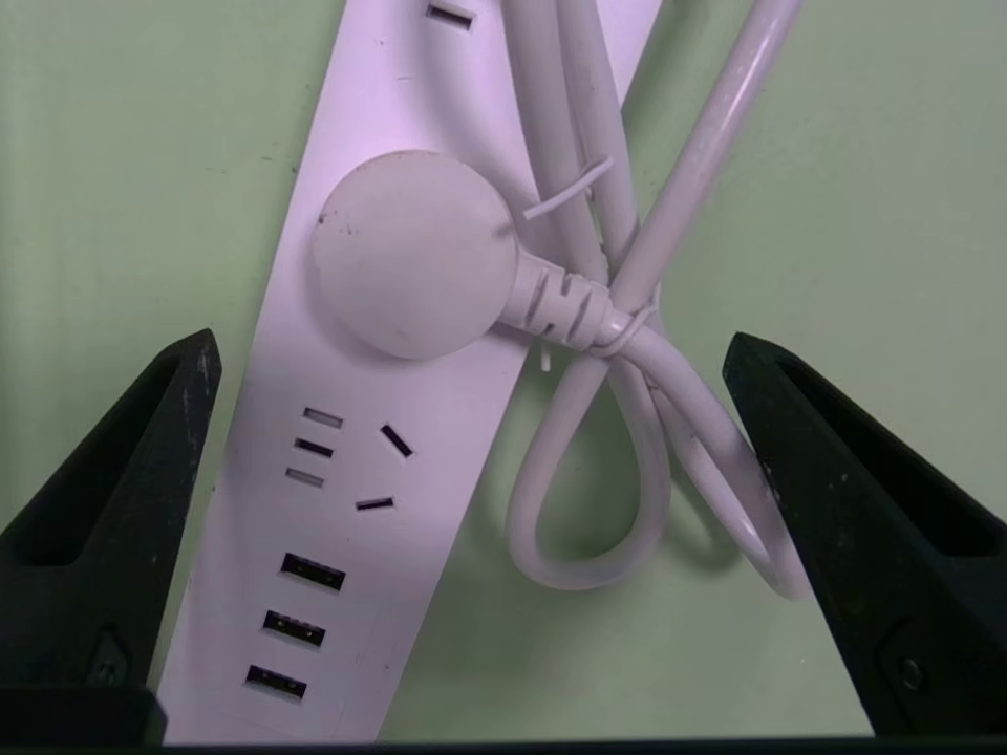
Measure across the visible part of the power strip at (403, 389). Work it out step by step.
Real size ~ 4.9 cm
Edge pixels: (252, 349), (501, 416)
Size in pixels = sqrt((501 - 252)**2 + (416 - 349)**2) = 258 px
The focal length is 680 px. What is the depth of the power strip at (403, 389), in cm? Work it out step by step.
Distance = focal length * real size / size in pixels = 680 * 4.9 / 258 = 12.9 cm
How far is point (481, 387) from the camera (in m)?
0.125
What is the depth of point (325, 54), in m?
0.140
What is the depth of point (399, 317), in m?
0.108
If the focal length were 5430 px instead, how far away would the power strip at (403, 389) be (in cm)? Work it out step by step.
Distance = focal length * real size / size in pixels = 5430 * 4.9 / 258 = 103.1 cm
